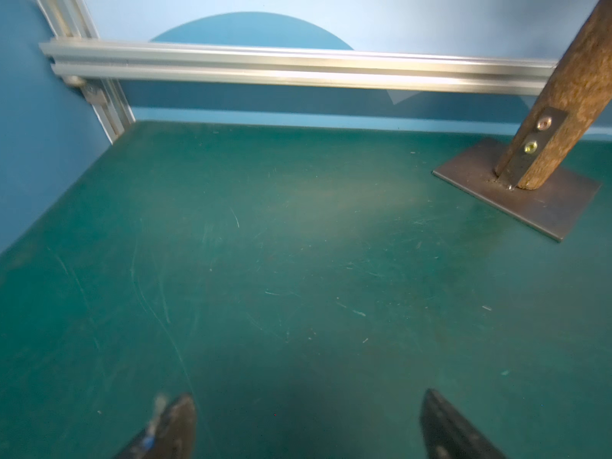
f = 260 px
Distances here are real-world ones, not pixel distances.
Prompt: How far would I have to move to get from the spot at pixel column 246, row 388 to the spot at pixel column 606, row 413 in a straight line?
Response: 21.5 cm

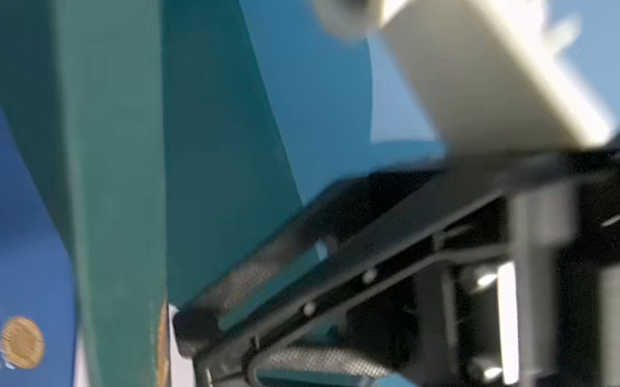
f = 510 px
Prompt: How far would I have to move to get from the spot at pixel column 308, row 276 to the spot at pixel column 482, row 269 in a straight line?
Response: 3.7 cm

